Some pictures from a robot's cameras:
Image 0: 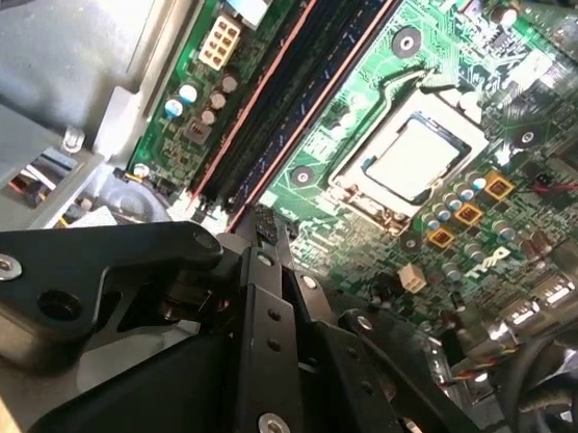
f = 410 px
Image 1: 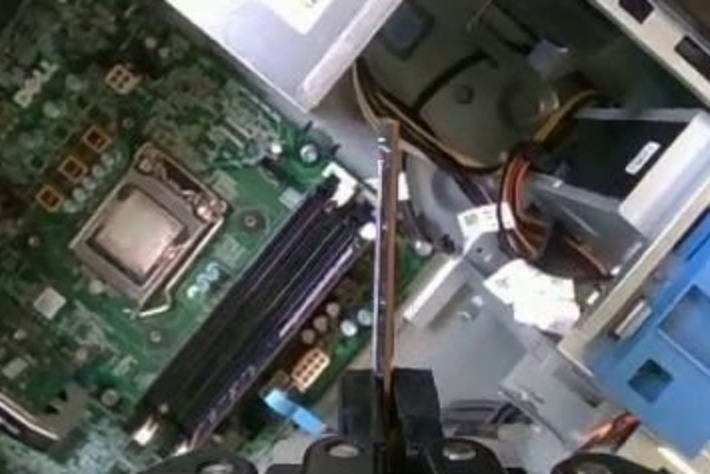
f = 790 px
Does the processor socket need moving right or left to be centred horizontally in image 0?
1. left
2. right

1

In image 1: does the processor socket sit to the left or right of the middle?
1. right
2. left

2

